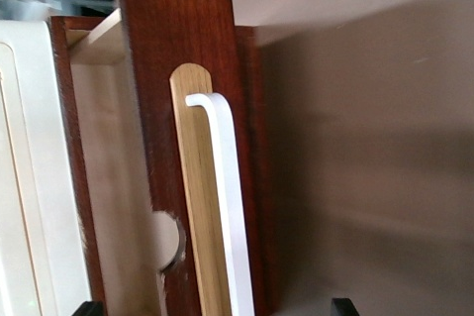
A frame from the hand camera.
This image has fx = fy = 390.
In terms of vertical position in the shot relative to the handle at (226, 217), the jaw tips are further down.
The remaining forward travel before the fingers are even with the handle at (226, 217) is 59 millimetres.
